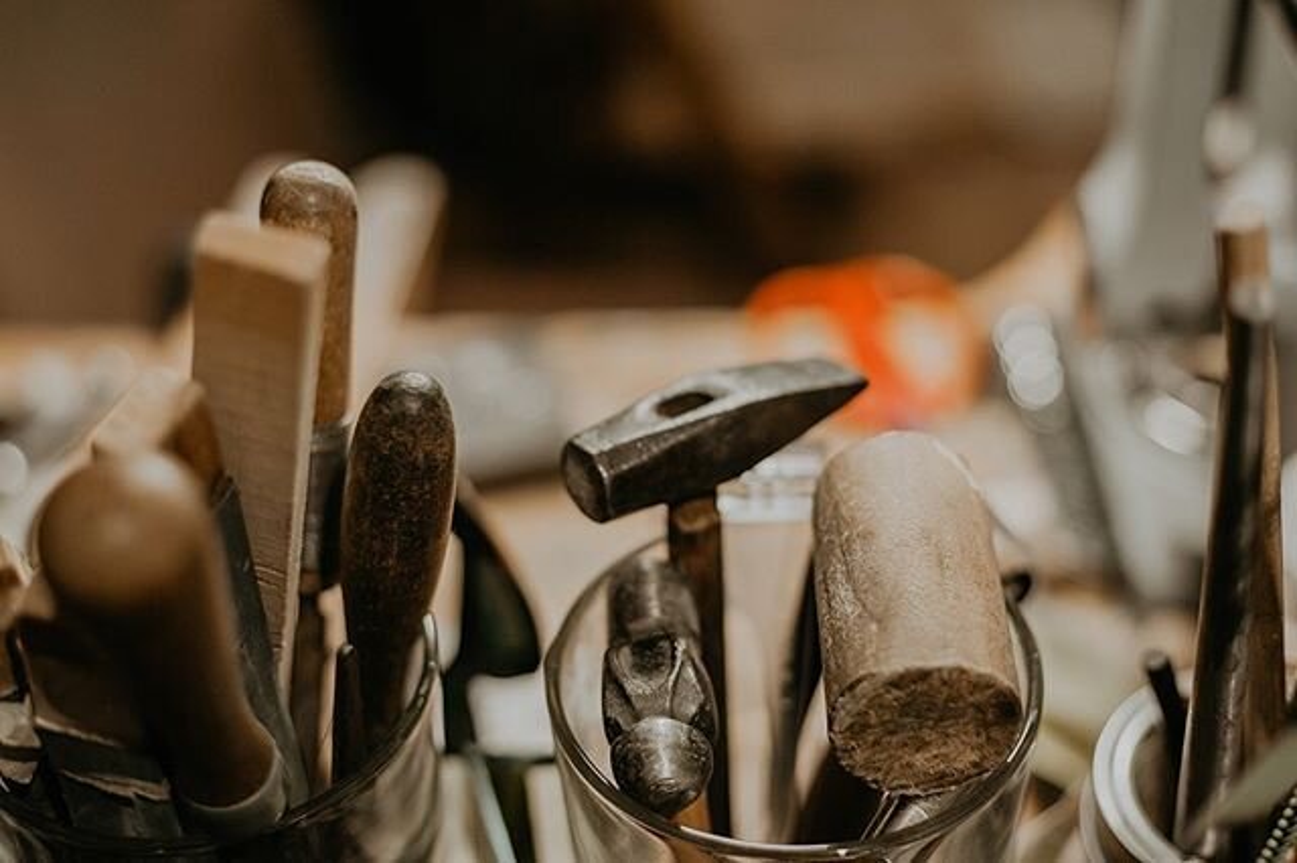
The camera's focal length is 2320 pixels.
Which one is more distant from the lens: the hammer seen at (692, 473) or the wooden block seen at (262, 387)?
the hammer
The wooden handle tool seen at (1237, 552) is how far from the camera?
approx. 55.5 cm
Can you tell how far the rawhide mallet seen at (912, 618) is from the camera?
approx. 53.9 cm
